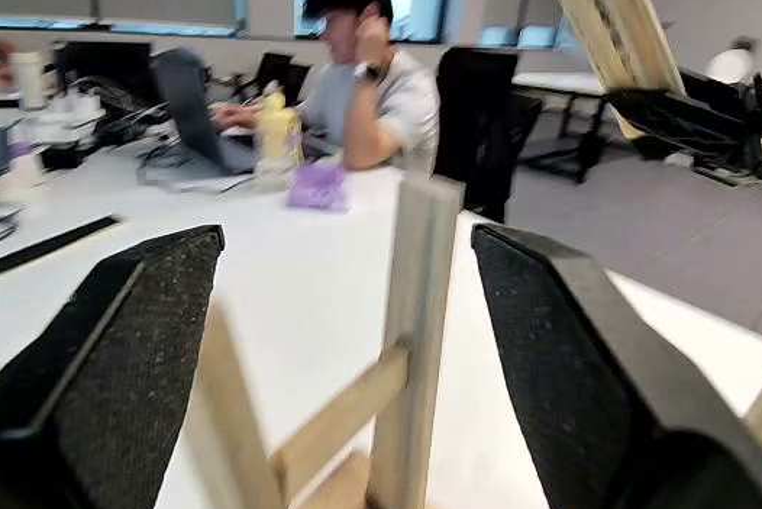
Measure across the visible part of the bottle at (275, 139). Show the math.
Physical size ~ 8.1 cm
Edges: (256, 139), (298, 140)
Size in pixels = sqrt((298 - 256)**2 + (140 - 139)**2) = 42 px
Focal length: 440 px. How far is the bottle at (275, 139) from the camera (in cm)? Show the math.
Depth = focal length * physical size / size in pixels = 440 * 8.1 / 42 = 84.9 cm
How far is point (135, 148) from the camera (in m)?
1.074
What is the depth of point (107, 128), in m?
1.101
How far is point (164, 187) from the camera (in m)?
0.856
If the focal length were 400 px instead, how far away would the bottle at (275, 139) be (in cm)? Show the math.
Depth = focal length * physical size / size in pixels = 400 * 8.1 / 42 = 77.1 cm
